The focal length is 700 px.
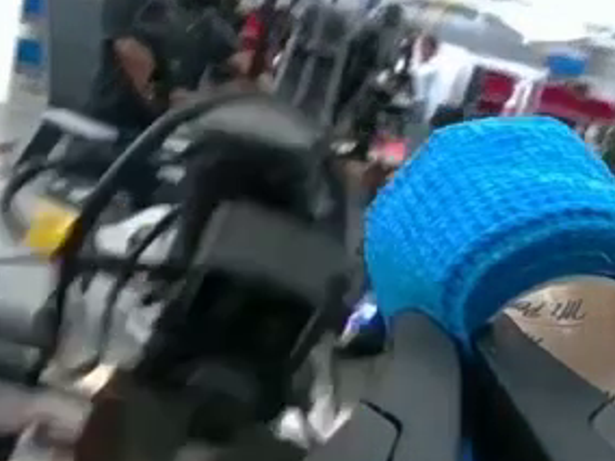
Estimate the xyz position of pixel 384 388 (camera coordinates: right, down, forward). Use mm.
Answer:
(9, 18, 78)

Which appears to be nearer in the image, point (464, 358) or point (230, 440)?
point (464, 358)

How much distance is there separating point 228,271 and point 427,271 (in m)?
0.150

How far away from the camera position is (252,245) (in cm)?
25.4

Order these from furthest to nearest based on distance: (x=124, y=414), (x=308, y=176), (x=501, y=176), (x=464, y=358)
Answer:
(x=308, y=176) → (x=124, y=414) → (x=501, y=176) → (x=464, y=358)

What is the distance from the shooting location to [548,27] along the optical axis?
490.3 centimetres

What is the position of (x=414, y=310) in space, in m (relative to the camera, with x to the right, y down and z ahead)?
(0.016, 0.012, 0.104)

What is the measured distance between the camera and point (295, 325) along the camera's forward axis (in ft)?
0.854

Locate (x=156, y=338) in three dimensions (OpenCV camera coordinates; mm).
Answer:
(-53, 39, 258)

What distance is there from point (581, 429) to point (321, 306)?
0.190m

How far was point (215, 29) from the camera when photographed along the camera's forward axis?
209.6cm

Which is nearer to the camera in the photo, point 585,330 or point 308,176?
point 585,330

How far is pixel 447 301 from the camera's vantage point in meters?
0.099

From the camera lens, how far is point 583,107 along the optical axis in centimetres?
492.9

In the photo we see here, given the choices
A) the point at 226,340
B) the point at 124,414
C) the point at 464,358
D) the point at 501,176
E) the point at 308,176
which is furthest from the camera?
the point at 308,176

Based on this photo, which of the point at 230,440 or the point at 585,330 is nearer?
the point at 585,330

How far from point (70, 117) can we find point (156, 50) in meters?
0.335

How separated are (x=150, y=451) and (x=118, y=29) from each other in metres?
2.149

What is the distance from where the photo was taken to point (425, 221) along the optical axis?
0.112 meters

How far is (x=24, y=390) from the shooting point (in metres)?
0.263

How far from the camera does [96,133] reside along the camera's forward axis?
7.168ft

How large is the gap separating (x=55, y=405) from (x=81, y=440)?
2.6cm
